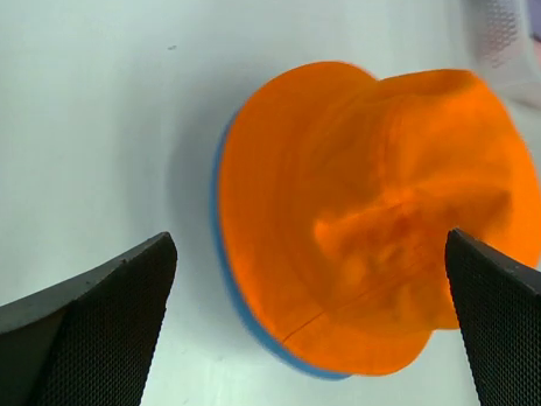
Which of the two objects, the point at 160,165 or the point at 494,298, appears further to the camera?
the point at 160,165

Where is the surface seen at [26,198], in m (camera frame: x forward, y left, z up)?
(0.360, 0.184, 0.004)

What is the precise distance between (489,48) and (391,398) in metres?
0.517

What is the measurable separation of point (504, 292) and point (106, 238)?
33.7 cm

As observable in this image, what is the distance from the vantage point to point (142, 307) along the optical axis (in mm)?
125

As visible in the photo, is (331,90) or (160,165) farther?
(160,165)

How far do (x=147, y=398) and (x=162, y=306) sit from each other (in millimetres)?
271

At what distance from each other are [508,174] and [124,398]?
21.8cm

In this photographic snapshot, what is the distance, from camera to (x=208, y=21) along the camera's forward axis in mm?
464

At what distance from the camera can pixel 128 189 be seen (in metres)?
0.396

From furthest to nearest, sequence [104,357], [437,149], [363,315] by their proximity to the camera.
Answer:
1. [363,315]
2. [437,149]
3. [104,357]

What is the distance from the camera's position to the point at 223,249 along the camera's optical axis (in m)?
0.317

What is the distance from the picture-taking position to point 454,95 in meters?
0.249

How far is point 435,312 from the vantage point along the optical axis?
0.253m

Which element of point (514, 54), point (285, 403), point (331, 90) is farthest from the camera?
point (514, 54)

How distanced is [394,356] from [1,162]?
0.327 metres

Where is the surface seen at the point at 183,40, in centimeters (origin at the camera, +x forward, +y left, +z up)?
(44.7, 8.5, 16.0)

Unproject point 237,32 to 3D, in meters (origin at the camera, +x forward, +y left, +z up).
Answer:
(0.477, 0.035, 0.181)

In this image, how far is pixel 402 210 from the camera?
245 mm

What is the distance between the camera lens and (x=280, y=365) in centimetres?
43.2

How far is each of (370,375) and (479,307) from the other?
24.1 centimetres

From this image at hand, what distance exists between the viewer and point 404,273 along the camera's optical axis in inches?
9.87
